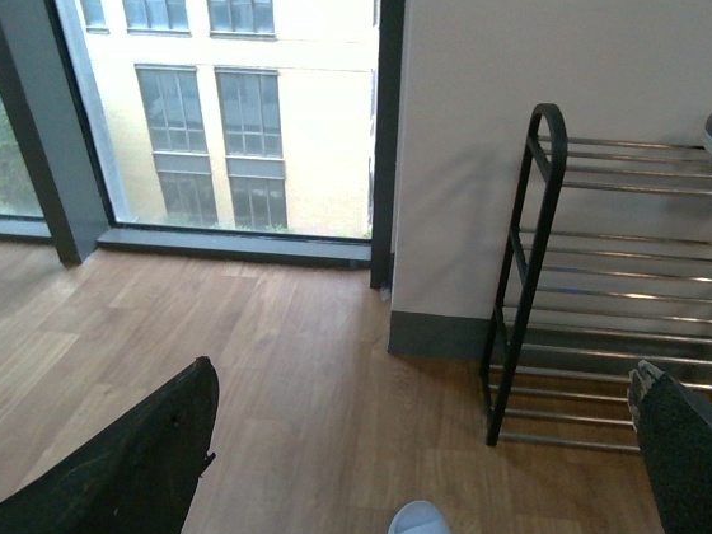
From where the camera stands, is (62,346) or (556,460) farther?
(62,346)

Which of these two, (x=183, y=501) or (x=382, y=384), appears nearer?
(x=183, y=501)

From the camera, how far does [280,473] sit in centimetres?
69.6

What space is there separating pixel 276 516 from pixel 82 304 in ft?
2.052

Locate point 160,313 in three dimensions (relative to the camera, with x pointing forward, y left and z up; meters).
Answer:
(0.987, 0.375, -0.089)

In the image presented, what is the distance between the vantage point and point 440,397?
802 mm

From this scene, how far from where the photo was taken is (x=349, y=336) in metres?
0.921

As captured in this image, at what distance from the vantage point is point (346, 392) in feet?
2.671

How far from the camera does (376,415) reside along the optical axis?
30.65 inches

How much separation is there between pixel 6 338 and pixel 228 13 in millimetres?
1179

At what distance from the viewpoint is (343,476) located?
2.281 ft

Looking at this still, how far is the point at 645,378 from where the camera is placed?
0.094 meters

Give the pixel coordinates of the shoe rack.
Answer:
[549, 108]

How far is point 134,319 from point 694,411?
101.7cm

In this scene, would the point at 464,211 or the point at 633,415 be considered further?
the point at 464,211

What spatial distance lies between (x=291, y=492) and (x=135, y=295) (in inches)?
22.28

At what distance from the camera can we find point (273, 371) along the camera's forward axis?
85.3cm

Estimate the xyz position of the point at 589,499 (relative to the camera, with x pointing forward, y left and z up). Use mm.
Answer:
(659, -311, -309)
